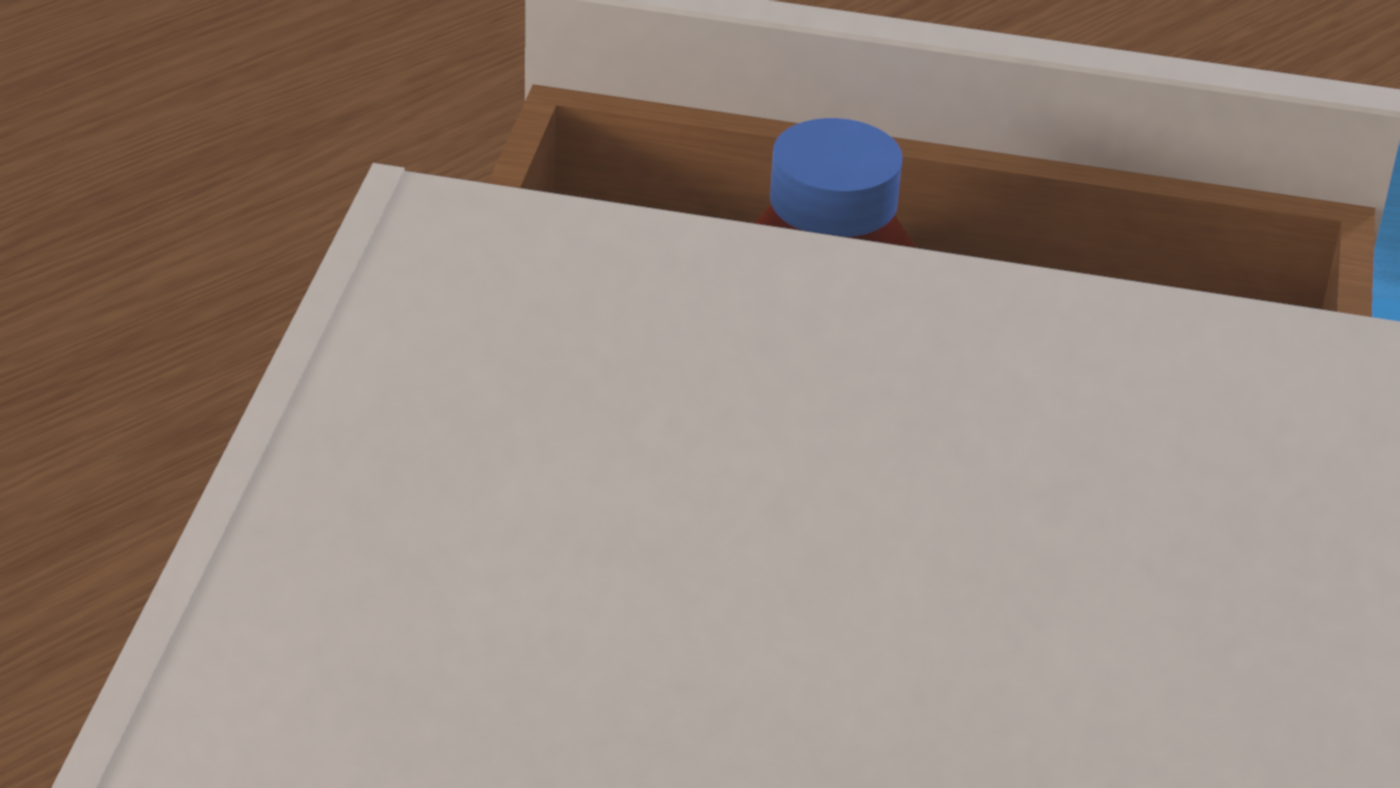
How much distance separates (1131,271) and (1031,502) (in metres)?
0.177

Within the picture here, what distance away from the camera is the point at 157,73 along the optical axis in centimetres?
282.8

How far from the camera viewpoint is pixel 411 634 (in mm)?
531

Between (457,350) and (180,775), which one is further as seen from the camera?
(457,350)

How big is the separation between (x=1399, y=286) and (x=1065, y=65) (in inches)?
19.13

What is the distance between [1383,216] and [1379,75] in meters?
1.818

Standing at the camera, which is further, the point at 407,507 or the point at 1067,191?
the point at 1067,191

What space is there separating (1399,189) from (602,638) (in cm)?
71.0

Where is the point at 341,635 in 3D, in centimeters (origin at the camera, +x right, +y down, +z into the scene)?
(-6.5, 4.4, 53.0)

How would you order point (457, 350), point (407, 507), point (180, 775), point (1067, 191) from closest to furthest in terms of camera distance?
point (180, 775) → point (407, 507) → point (457, 350) → point (1067, 191)

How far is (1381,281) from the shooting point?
3.794 ft

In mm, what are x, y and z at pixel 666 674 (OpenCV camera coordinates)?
(-6, 50, 525)

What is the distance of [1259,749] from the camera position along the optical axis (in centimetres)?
51.7

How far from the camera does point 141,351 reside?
2491 mm

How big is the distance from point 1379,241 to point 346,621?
721 mm

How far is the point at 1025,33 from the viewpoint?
2953 millimetres

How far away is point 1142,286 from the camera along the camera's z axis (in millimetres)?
623

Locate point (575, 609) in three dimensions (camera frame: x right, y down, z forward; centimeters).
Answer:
(-2.3, 4.0, 53.8)

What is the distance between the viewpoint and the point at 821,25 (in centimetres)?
71.7

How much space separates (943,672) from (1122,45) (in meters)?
2.477

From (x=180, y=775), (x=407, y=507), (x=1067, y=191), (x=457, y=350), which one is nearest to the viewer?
(x=180, y=775)

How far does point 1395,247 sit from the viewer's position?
1162mm
